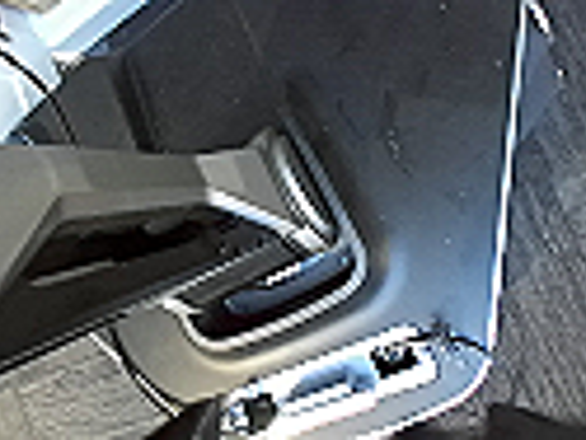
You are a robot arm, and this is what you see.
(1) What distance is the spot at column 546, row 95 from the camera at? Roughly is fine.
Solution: About 41 centimeters.
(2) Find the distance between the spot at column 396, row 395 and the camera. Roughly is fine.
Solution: About 39 centimeters.
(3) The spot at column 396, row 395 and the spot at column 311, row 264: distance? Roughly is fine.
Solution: About 16 centimeters.
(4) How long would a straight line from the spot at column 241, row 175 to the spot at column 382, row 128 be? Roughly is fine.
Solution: About 17 centimeters.
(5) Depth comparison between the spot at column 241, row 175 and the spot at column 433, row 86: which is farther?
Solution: The spot at column 433, row 86.
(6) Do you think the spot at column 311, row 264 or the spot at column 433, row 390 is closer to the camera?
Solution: The spot at column 433, row 390.
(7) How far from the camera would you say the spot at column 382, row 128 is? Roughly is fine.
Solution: About 40 centimeters.
